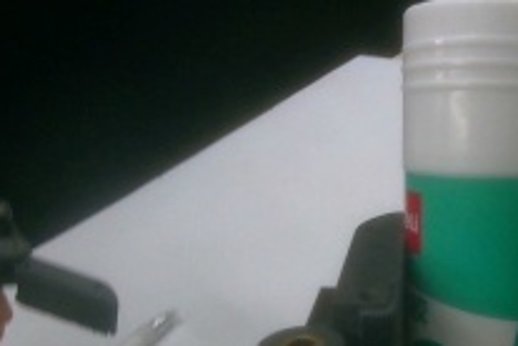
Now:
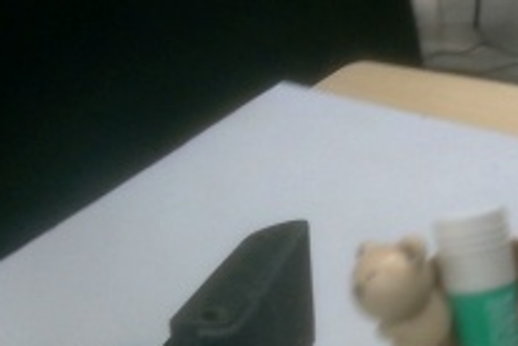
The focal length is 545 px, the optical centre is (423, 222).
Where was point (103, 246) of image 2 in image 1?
[211, 185]
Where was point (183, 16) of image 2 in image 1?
[265, 16]
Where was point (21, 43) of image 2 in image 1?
[127, 39]
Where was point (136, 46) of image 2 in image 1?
[223, 43]
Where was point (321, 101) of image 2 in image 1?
[399, 67]
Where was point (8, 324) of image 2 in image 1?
[134, 244]
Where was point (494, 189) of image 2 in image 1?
out of view
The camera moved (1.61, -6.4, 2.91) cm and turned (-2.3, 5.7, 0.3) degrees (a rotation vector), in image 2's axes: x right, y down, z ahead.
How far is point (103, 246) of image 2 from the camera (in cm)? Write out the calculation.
Same point in image 1: (211, 185)
Lens distortion: small
With the camera's turn undone = (211, 185) rotated by (2.3, -5.7, -0.3) degrees = (145, 162)
Parallax in y = 162 - 246 = -84 px
Pixels from centre = 162 - 222 = -60 px
Depth = (focal length × move down - pixels from centre × move ahead) / parallax = (545 × (-6.4) - (-60) × 2.91) / (-84) = (-3488 - (-174.6)) / (-84) = -3313.4 / (-84) = 39.4 cm
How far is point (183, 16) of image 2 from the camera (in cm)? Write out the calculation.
Same point in image 1: (265, 16)
Lens distortion: small
With the camera's turn undone = (265, 16) rotated by (2.3, -5.7, -0.3) degrees = (200, -16)
Parallax in y = -16 - 16 = -32 px
Pixels from centre = -16 - 222 = -238 px
Depth = (focal length × move down - pixels from centre × move ahead) / parallax = (545 × (-6.4) - (-238) × 2.91) / (-32) = (-3488 - (-692.58)) / (-32) = -2795.42 / (-32) = 87.4 cm
